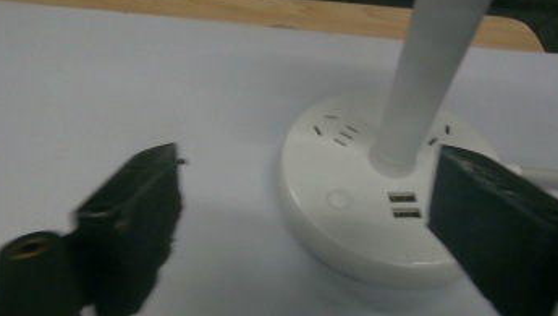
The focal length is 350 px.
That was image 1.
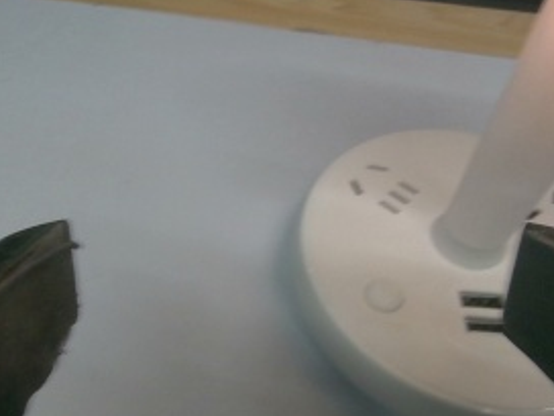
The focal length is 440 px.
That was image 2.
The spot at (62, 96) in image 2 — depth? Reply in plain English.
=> Roughly 24.9 cm.
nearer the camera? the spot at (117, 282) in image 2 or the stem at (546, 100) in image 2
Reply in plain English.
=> The stem at (546, 100) in image 2, by the look of it.
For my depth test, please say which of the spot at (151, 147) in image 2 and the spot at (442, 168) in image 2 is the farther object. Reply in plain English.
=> The spot at (151, 147) in image 2 is further.
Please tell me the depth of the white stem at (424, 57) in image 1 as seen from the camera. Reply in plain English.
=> About 13.3 cm from the camera.
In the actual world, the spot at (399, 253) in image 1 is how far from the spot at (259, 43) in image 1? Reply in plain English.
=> Estimated: 21.8 cm.
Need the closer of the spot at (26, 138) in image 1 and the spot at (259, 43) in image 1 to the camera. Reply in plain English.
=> It's the spot at (26, 138) in image 1.
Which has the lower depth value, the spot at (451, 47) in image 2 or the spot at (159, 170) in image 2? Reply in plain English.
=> The nearer one is the spot at (159, 170) in image 2.
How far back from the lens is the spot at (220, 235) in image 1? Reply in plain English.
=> Roughly 19.2 cm.
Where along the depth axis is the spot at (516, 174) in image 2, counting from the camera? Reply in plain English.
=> Approximately 12.6 cm.
